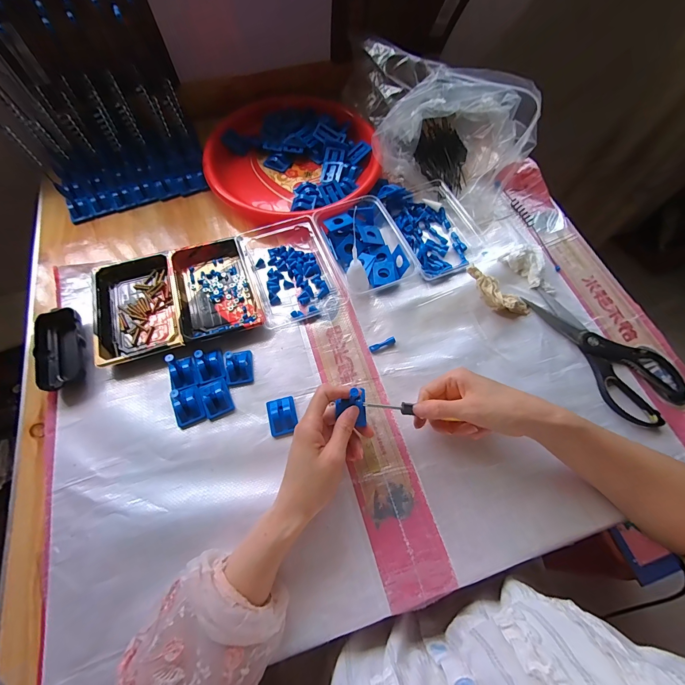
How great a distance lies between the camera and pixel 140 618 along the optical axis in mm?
323

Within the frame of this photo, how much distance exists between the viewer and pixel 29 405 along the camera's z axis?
16.17 inches

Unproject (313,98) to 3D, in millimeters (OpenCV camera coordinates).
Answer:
(-57, -470, 627)

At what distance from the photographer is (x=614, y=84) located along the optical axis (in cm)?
109.2

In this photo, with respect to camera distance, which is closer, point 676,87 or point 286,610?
point 286,610

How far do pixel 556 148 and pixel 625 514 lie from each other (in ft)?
4.916

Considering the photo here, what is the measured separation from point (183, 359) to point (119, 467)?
14.2cm

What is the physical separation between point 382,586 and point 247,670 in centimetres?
13.9

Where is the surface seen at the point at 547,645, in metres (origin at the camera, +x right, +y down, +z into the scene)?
(0.156, 0.231, 0.248)

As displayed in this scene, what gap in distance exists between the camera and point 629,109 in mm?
1116

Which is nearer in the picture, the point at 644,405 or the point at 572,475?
the point at 572,475

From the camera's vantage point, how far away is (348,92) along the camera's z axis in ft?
1.980

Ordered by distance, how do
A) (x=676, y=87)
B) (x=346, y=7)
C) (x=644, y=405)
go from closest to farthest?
(x=644, y=405) < (x=346, y=7) < (x=676, y=87)

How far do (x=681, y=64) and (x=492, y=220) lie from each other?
104.3 centimetres

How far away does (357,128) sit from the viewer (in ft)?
1.970

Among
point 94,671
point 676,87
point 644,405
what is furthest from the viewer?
point 676,87

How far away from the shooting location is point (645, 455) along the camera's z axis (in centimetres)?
34.3

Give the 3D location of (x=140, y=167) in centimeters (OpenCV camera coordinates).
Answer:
(-35.6, -30.8, 57.5)

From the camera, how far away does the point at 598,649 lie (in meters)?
0.236

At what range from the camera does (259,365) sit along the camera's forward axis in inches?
17.28

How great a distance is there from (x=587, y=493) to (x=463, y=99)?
577 mm

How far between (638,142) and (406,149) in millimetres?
1263
